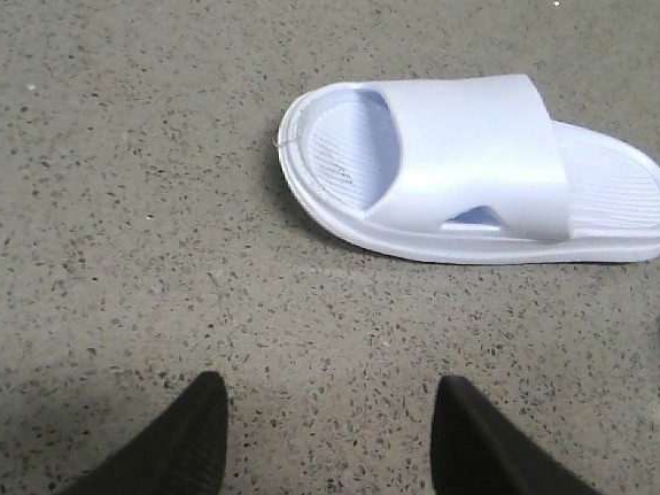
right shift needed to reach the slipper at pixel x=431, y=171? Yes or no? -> Yes
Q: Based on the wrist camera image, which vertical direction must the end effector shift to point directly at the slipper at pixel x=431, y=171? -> Up
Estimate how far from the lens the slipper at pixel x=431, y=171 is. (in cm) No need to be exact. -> 24 cm
